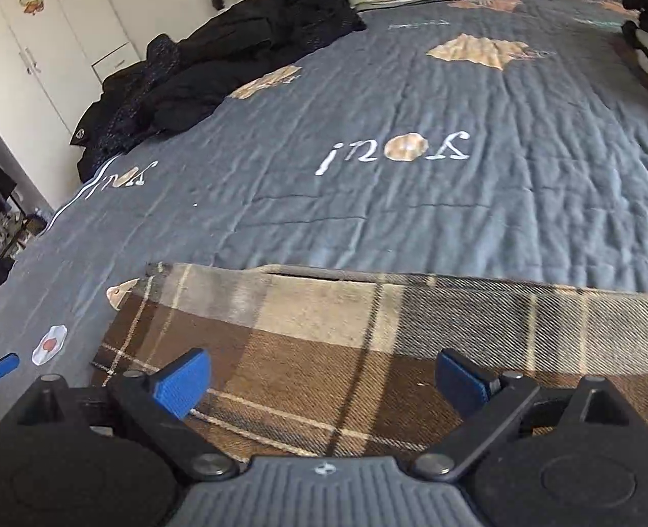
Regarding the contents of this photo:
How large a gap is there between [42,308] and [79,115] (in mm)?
1946

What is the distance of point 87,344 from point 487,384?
466 mm

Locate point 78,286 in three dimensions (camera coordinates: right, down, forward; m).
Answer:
(-0.375, 0.035, 0.495)

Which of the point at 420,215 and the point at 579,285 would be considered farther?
the point at 420,215

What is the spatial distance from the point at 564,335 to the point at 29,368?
628 millimetres

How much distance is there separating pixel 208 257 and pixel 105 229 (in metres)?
0.29

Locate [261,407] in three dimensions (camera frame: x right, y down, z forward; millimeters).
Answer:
(-48, 111, 277)

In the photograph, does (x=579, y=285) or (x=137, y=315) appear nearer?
(x=579, y=285)

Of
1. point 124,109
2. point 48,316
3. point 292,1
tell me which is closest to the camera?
point 48,316

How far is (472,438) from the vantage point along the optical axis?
0.210ft

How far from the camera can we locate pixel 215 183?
1.841 ft

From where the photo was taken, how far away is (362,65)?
2.464ft

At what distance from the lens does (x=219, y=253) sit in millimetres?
445

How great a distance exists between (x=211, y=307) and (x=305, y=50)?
83.6 centimetres

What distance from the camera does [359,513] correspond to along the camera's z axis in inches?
1.81

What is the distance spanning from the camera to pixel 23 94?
57.05 inches

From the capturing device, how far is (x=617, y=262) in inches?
10.74

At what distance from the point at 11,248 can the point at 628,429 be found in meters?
2.48

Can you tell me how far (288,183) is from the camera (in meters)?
0.50

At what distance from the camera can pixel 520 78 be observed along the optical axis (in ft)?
1.76

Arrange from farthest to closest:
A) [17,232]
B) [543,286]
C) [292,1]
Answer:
[17,232] → [292,1] → [543,286]

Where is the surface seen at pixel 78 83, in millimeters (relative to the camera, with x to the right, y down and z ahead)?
(-1498, -1103, 1779)

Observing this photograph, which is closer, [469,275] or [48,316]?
[469,275]
